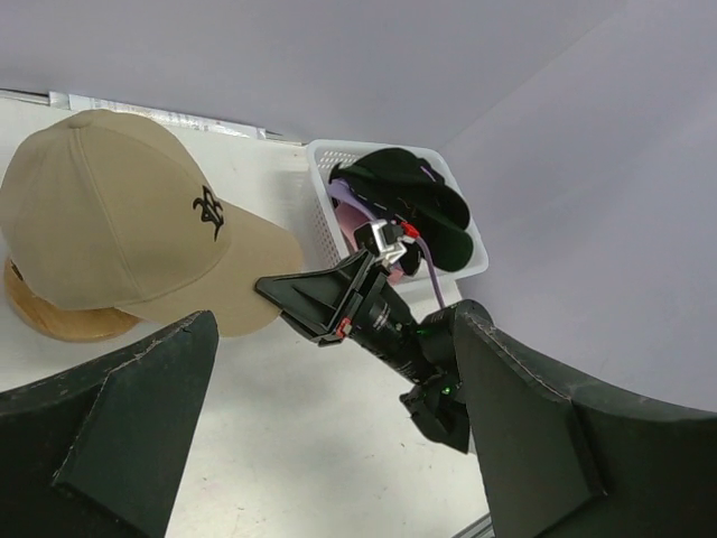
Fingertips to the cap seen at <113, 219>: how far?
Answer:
26.2 centimeters
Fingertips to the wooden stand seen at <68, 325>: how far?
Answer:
43.9 centimeters
